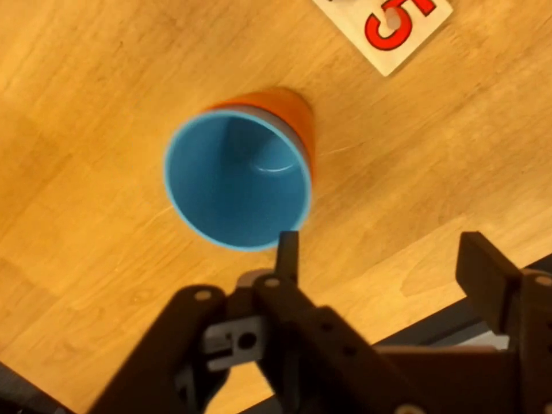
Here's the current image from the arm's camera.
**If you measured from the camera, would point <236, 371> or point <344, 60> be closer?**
point <344, 60>

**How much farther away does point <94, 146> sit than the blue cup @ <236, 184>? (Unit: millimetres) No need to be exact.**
54mm

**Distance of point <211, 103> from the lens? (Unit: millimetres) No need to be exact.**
311mm

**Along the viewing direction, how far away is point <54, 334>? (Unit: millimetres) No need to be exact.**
475mm

